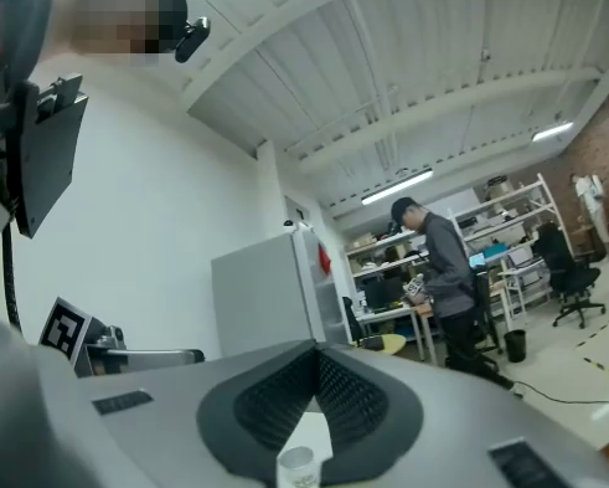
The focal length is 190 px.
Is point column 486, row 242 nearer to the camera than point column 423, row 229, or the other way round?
point column 423, row 229

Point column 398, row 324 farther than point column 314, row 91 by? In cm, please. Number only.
142

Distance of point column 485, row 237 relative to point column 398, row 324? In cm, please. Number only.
234

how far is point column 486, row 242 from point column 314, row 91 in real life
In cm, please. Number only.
375

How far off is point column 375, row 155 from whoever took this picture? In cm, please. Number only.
255

